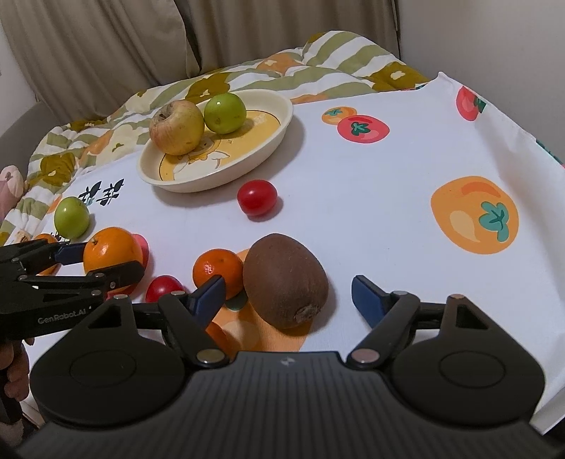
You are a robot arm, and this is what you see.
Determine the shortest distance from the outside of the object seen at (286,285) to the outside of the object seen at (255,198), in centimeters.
6 cm
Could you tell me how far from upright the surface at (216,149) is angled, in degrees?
90°
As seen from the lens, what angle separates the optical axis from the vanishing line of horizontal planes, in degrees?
51°
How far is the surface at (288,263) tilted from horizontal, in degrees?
9°
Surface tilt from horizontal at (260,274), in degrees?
29°
